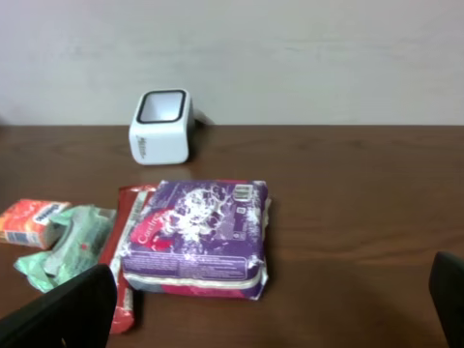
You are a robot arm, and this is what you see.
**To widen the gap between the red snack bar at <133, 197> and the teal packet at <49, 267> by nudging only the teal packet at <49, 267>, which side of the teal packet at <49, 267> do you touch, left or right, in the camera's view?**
Right.

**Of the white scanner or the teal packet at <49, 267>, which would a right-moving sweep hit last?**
The white scanner.

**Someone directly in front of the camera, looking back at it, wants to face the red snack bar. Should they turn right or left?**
Right.

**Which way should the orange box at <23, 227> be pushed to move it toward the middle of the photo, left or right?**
Right.

